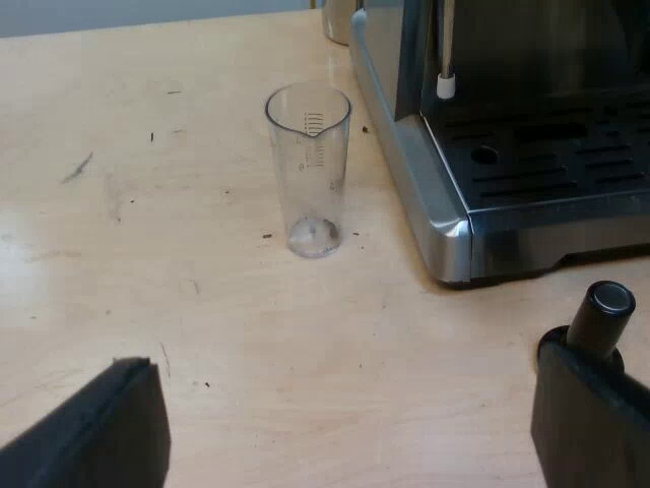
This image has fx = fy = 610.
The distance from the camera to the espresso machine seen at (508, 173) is 0.410 m.
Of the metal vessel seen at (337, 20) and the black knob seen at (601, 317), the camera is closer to the black knob.
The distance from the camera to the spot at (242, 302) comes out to 0.409 m.
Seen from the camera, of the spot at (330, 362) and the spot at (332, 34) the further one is the spot at (332, 34).
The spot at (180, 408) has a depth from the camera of 0.357 m.
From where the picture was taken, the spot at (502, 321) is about 0.398 m away.
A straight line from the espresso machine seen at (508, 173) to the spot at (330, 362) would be 0.171 m long.
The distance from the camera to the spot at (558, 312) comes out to 0.403 m.
